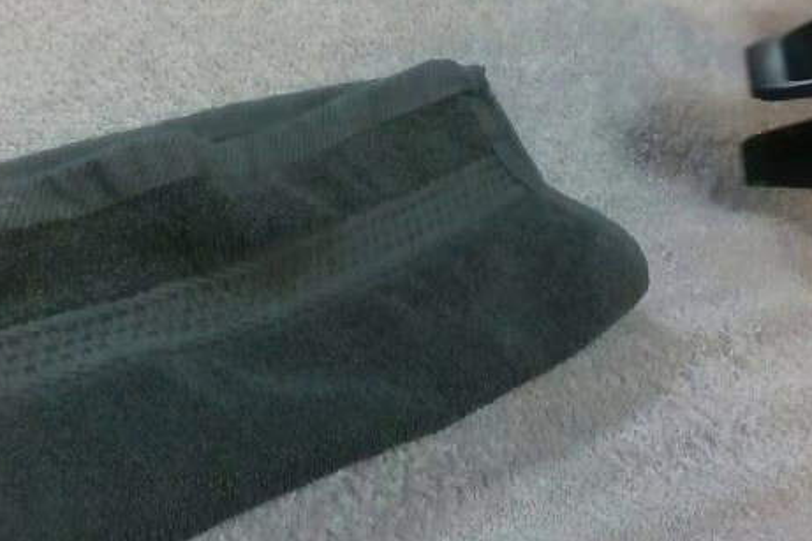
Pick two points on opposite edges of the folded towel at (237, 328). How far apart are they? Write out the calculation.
Real size: about 14.4 cm
Edges: (153, 127), (304, 486)
Apparent size = sqrt((304 - 153)^2 + (486 - 127)^2) = 389 px
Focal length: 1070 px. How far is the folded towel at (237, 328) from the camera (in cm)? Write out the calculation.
Depth = focal length * real size / apparent size = 1070 * 14.4 / 389 = 39.6 cm
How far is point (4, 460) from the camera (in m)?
0.32
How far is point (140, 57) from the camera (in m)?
0.40
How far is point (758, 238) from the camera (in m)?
0.51
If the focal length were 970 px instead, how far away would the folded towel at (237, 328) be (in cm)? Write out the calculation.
Depth = focal length * real size / apparent size = 970 * 14.4 / 389 = 35.9 cm
